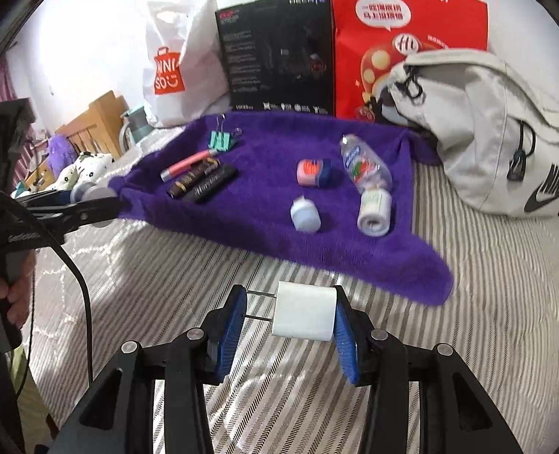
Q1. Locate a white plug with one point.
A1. 305,310

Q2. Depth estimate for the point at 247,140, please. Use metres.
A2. Somewhere near 0.327 meters.

